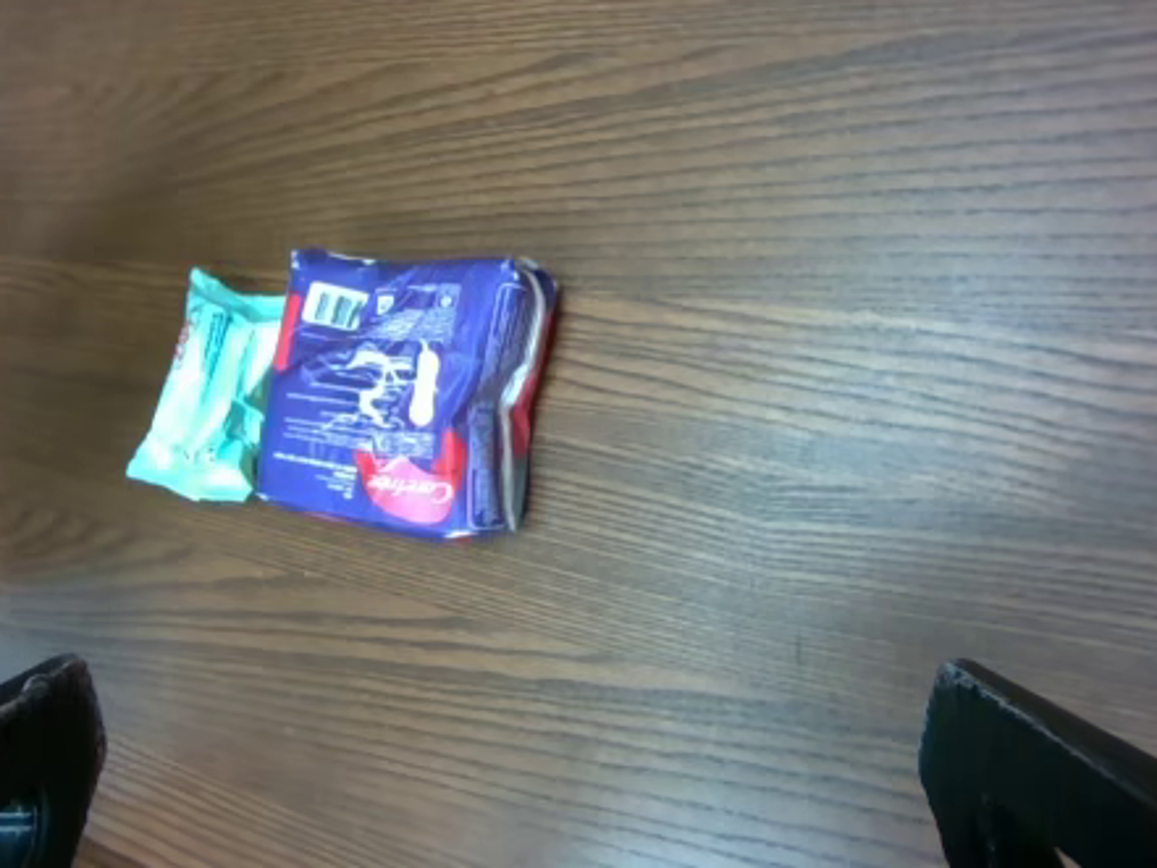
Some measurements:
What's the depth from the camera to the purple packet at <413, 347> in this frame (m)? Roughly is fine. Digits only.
0.38
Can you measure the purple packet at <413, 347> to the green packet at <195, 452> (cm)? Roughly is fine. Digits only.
16
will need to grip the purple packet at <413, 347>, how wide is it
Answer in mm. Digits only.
121
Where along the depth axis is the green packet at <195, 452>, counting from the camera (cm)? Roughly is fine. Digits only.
45
